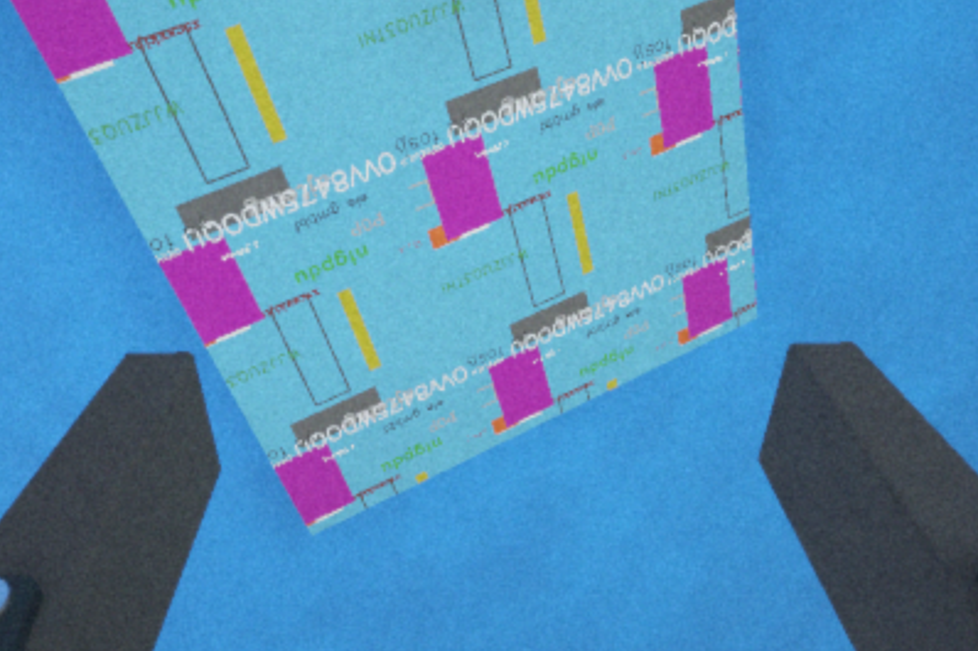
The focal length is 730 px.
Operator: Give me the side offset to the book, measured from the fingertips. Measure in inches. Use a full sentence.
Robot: The left-right offset of the book with respect to the end effector is 0.7 inches left.
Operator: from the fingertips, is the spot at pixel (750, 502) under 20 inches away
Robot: Yes.
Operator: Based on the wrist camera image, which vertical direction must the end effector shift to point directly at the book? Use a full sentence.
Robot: In my own camera frame, to point at the book I have to go up.
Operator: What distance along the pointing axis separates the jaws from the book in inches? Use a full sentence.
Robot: The fingertips would come level with the book after a forward move of 3.6 inches.
